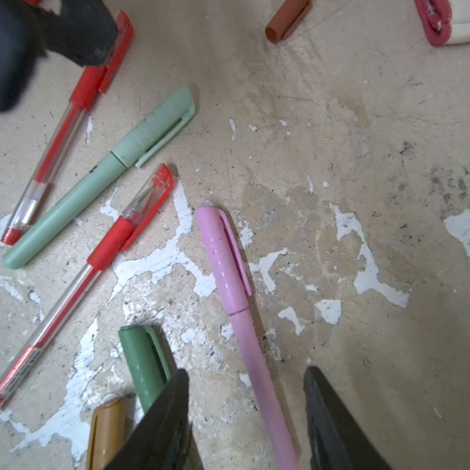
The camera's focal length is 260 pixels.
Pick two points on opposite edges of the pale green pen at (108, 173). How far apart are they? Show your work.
True span ≈ 13.5 cm
Edges: (7, 267), (192, 96)
Span in pixels = √((192 − 7)² + (267 − 96)²) = 252 px
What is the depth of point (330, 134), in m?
0.169
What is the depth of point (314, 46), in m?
0.179
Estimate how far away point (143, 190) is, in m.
0.151
